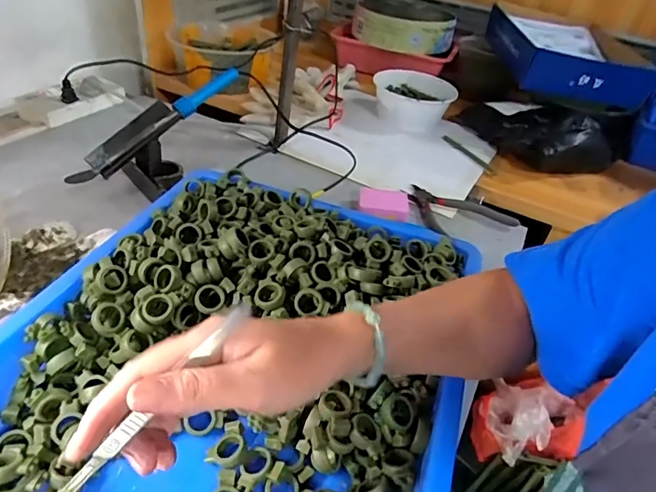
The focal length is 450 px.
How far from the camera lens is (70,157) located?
0.869 meters

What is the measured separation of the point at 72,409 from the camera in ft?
1.201

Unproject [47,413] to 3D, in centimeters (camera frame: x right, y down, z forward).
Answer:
(-23.4, 14.0, 37.8)

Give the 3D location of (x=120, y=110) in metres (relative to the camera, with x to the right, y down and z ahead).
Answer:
(-0.403, -0.263, 0.875)

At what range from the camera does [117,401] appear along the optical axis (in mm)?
225

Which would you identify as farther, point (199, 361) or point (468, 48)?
point (468, 48)

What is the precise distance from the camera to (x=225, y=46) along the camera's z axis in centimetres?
107.9

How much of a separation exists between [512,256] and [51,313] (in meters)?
0.405

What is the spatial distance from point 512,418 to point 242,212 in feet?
2.162

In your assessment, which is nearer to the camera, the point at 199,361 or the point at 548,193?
the point at 199,361

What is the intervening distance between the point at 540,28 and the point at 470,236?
74.6cm

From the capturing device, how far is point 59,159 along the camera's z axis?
845 mm

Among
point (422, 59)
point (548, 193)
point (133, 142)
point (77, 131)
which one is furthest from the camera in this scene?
point (422, 59)

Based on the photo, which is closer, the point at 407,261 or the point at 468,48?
the point at 407,261

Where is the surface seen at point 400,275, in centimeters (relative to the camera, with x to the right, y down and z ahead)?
(7.3, 2.9, 45.9)

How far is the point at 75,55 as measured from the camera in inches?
38.52

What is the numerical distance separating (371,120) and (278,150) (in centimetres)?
23.2

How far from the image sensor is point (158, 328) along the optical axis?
0.409m

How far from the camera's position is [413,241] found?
516 millimetres

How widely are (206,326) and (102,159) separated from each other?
46.0 centimetres

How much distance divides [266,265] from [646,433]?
32.4 cm

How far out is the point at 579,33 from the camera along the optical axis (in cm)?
101.6

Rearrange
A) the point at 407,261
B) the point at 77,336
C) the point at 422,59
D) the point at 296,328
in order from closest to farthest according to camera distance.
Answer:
1. the point at 296,328
2. the point at 77,336
3. the point at 407,261
4. the point at 422,59
